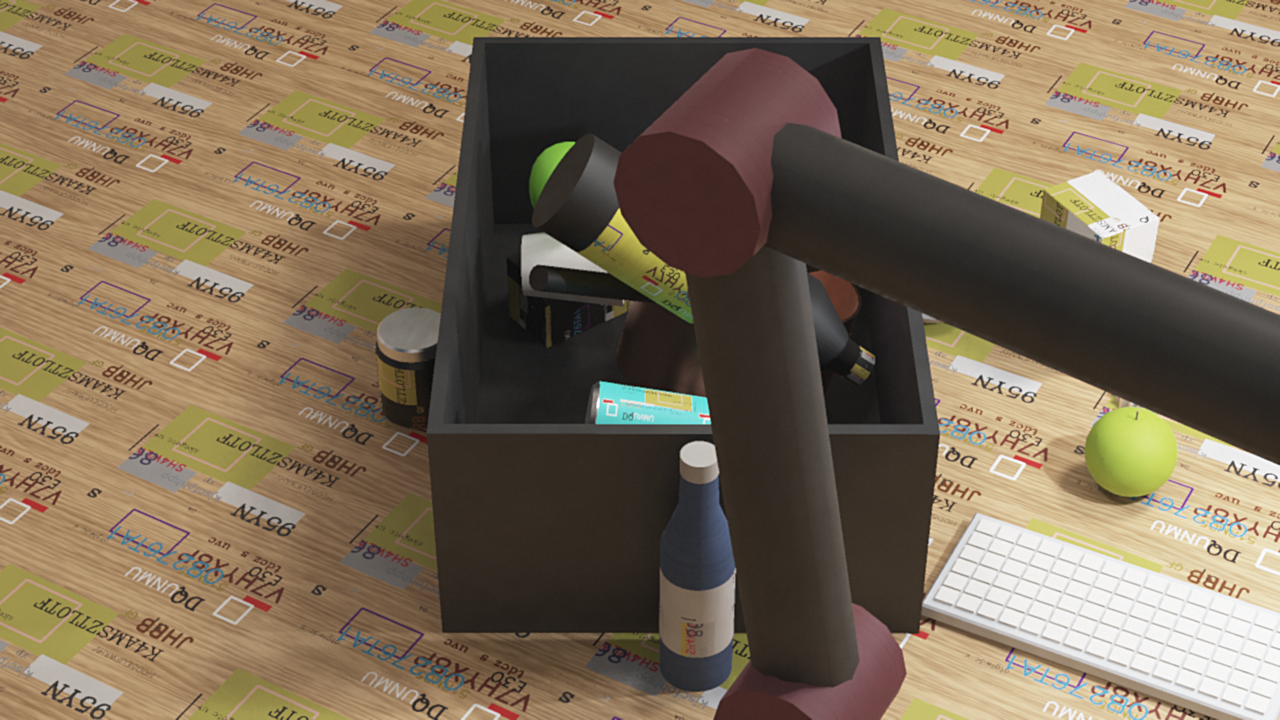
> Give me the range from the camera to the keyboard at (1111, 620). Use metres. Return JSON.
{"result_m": 1.91}
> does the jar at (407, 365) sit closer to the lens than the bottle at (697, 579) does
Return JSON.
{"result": false}
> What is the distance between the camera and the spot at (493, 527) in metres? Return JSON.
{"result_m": 1.85}
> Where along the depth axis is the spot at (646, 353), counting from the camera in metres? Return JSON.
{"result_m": 2.02}
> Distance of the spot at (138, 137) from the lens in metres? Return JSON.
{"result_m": 2.52}
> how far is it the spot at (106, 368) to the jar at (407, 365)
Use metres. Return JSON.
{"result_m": 0.32}
